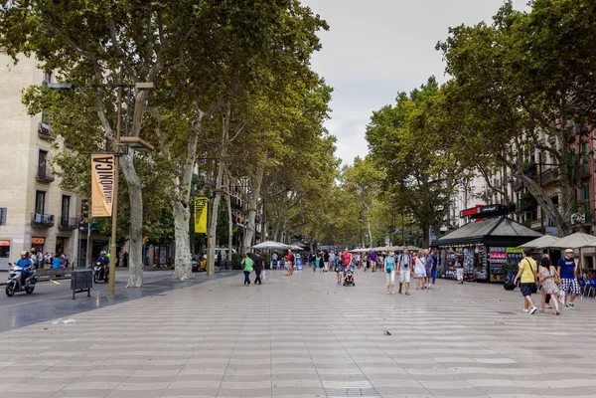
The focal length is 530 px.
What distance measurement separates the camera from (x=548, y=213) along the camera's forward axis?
84.8 feet

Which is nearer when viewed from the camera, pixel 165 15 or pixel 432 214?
pixel 165 15

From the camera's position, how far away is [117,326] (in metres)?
10.8

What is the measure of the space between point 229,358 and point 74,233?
4217 centimetres

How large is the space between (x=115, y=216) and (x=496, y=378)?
13.6 metres

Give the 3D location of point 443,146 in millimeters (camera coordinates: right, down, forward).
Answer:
(8526, -3055, 30844)

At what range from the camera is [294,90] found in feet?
80.1

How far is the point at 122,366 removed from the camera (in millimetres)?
7016

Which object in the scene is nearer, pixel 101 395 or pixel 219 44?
pixel 101 395

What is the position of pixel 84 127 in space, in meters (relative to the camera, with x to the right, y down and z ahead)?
(-9.83, -3.28, 24.28)

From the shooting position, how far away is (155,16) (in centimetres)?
2075

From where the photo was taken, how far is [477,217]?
37688 mm

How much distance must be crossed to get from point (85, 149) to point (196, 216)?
23.8 feet

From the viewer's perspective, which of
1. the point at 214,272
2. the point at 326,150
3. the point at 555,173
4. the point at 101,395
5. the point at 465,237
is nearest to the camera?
the point at 101,395

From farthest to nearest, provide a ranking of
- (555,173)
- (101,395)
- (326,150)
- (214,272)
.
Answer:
(326,150)
(214,272)
(555,173)
(101,395)

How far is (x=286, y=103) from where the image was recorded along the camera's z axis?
86.0ft

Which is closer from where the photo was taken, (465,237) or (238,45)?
(238,45)

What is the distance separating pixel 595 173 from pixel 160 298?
27965 mm

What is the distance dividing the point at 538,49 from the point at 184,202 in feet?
53.3

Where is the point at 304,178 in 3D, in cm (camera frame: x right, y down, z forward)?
(57, -180, 4647)

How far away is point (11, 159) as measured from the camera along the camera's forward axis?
38.5m

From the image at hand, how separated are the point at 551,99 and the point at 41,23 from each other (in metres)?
20.3

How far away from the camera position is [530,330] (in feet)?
34.9
